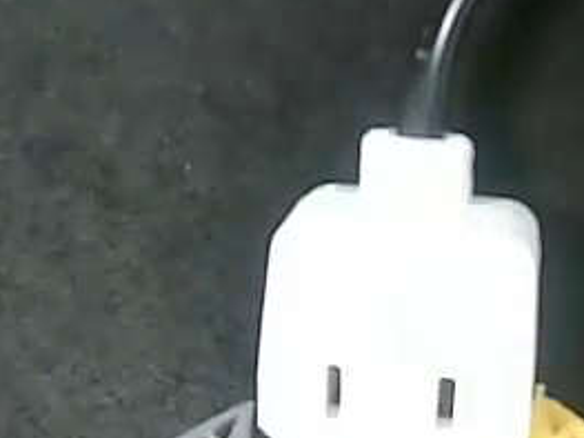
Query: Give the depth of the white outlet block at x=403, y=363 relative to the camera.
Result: 10.6 centimeters
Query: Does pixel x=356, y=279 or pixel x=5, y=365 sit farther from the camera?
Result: pixel x=5, y=365
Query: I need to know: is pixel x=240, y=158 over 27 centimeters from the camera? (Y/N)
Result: N
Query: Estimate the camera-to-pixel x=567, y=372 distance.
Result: 12.2 centimeters
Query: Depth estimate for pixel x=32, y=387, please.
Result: 13.3 centimeters
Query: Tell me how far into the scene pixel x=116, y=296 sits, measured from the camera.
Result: 12.8 centimeters
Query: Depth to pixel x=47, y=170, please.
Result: 12.6 centimeters
